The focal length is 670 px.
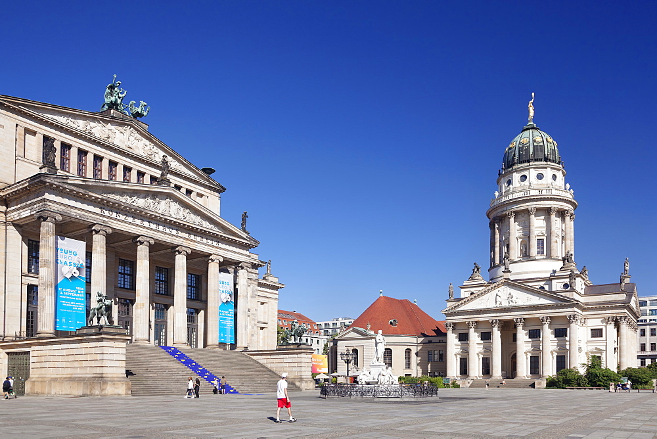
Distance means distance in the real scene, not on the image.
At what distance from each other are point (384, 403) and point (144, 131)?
37.9 metres

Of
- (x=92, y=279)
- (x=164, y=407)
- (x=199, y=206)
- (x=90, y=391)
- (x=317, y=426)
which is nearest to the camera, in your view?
(x=317, y=426)

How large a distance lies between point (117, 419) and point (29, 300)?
29.1 meters

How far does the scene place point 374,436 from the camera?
1964 cm

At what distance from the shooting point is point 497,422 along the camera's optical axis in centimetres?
2505

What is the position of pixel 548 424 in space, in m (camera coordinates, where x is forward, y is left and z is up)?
(24.66, -8.12, -7.54)

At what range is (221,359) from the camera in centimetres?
5556

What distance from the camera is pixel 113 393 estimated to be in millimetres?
40781

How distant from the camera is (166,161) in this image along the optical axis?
198 feet

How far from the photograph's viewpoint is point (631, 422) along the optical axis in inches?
1034

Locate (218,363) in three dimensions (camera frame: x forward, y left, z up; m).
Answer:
(53.97, 8.88, -11.63)

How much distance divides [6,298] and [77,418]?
26.0m

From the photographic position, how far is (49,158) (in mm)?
47438

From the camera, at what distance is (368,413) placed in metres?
28.8

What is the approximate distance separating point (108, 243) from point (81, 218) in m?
7.68

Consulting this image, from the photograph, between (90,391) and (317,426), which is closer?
(317,426)

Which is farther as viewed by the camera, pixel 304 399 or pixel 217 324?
pixel 217 324

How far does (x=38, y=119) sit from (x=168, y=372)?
2225cm

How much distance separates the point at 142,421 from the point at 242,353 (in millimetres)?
37491

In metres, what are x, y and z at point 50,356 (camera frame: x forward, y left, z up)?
(43.62, 18.10, -8.93)

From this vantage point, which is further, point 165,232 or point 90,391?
point 165,232

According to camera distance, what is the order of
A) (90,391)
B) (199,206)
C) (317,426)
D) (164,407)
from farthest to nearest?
(199,206) > (90,391) > (164,407) > (317,426)

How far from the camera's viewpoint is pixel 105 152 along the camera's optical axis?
58031 mm
